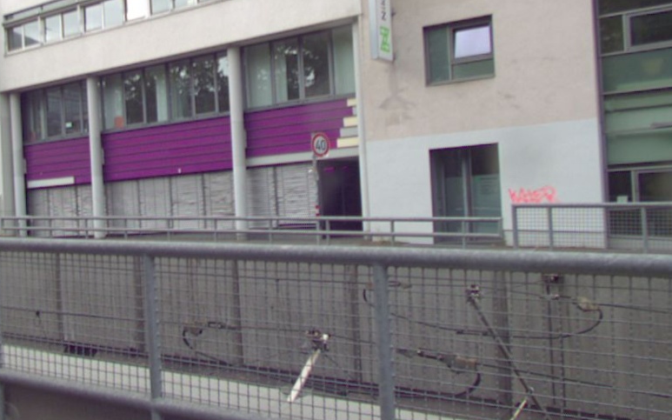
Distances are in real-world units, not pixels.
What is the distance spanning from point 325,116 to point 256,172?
2995 millimetres

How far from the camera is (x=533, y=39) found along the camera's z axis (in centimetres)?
2288

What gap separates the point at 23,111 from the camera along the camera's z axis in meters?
33.3

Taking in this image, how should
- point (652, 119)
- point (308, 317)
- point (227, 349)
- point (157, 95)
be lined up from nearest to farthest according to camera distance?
1. point (308, 317)
2. point (227, 349)
3. point (652, 119)
4. point (157, 95)

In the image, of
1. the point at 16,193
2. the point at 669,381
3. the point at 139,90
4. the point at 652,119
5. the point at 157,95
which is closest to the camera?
the point at 669,381

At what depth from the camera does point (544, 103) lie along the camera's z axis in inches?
897

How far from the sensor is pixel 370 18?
23.4m

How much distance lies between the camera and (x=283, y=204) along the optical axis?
27278mm

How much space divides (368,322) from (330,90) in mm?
15348

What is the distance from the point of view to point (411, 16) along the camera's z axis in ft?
79.7

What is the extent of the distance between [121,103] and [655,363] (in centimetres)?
2412

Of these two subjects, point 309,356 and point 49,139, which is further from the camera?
point 49,139

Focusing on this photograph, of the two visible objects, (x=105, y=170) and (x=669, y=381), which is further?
(x=105, y=170)

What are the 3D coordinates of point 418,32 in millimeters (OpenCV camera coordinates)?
(2112, -4610, 24166)

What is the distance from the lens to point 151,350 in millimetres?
13962

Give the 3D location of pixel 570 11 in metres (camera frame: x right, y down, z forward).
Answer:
(5.48, -4.63, 22.47)

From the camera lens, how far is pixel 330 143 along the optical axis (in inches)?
857

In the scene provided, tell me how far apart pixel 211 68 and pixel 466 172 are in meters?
9.56

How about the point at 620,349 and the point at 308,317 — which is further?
the point at 308,317

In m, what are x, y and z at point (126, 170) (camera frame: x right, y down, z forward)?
(-7.46, -1.36, 30.35)

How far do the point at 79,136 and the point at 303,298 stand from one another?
21.7 meters

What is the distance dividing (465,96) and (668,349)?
14090 millimetres

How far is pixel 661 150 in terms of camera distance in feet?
72.9
